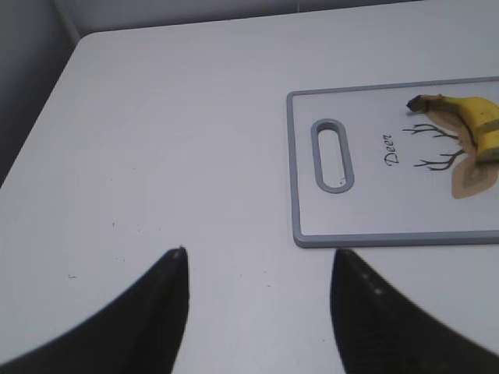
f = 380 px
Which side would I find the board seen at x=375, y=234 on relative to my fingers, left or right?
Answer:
right
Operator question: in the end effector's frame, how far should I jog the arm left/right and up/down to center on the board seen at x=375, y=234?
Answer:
11.3 centimeters right; 10.6 centimeters down
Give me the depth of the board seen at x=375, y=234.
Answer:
36.2 centimeters
